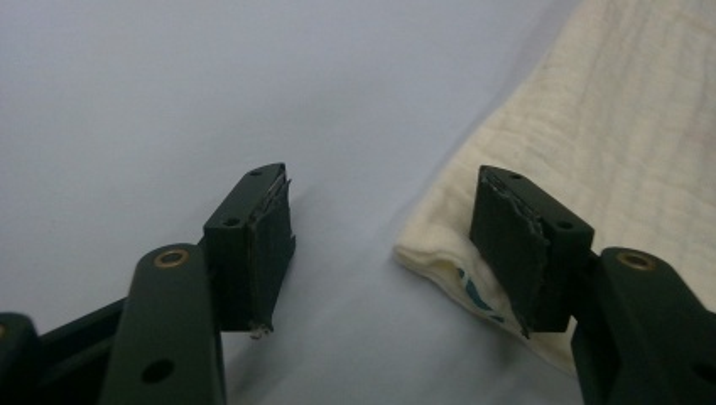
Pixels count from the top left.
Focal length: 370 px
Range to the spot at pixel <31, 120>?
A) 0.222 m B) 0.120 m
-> B
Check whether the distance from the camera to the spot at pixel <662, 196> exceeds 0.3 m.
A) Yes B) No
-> B
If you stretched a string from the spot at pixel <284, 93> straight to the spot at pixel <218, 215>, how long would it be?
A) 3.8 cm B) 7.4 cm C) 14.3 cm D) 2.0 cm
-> B
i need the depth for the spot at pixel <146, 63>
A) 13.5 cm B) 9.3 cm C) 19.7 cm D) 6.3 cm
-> A
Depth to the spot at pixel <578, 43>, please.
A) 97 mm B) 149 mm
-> B
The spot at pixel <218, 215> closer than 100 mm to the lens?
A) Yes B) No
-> A
